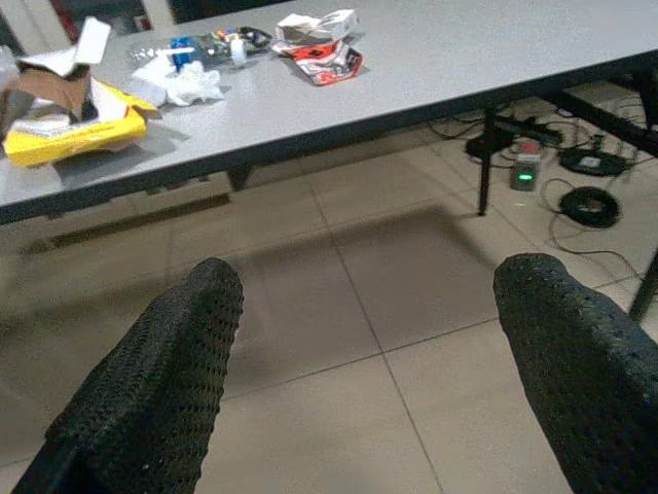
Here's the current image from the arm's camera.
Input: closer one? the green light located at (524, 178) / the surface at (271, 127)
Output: surface at (271, 127)
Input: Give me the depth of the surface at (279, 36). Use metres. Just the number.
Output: 0.60
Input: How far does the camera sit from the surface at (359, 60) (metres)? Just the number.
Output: 0.48
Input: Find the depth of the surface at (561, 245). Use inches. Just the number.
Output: 49
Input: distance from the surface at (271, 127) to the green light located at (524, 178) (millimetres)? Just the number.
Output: 1266
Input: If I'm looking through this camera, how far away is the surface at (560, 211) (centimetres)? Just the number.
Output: 136
